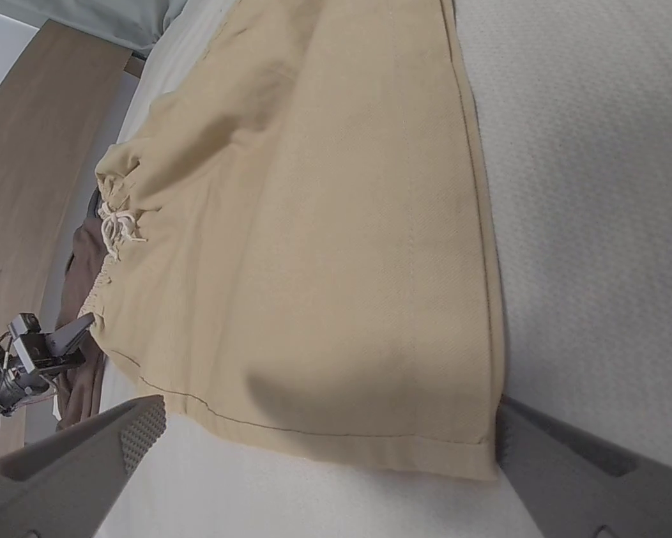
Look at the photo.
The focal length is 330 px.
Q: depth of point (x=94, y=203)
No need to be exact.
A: 499 millimetres
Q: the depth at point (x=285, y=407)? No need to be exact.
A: 116 millimetres
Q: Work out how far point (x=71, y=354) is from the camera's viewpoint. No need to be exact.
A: 345 millimetres
